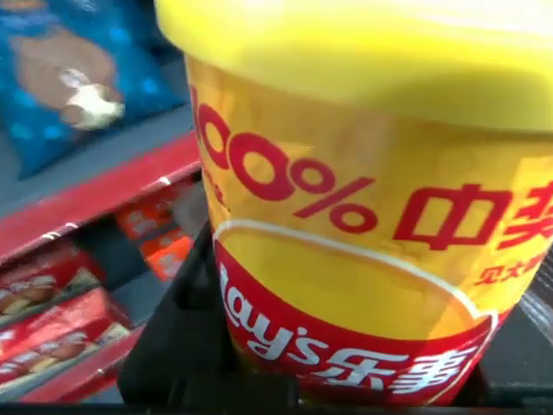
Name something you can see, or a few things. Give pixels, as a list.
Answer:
- can [393,219]

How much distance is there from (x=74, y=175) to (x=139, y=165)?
0.070 metres

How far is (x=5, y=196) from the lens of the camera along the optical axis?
422mm

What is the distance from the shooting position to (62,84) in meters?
0.413

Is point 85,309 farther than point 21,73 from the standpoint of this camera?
Yes

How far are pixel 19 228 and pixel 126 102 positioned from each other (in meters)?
0.180

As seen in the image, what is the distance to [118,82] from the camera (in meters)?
0.439

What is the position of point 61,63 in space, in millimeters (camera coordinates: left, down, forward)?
(228, -153, 413)

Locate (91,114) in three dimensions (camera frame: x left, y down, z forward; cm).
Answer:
(20.2, -10.2, 42.4)

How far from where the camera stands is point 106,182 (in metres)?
0.442

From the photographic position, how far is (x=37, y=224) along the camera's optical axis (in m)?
0.425

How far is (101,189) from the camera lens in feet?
1.448

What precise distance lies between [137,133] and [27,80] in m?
0.118

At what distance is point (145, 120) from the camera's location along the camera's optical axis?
0.477m

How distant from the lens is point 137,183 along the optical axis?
457mm

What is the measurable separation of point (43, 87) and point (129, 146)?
102mm
